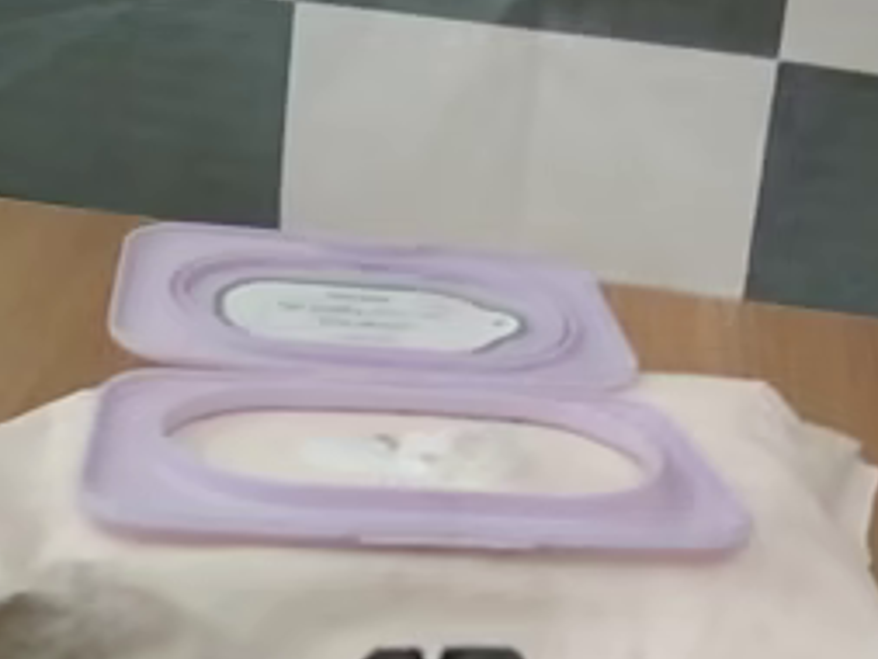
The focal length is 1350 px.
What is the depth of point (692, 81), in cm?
43.0
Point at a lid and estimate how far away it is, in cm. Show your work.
Position in the image: (203, 293)
Endpoints: (117, 288), (618, 330)
Apparent size = √((618 - 117)² + (330 - 288)²) = 503 px
Physical size ≈ 10.9 cm
Distance = focal length · physical size / apparent size = 1350 · 10.9 / 503 = 29.3 cm
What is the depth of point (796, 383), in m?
0.411
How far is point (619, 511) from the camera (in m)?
0.231
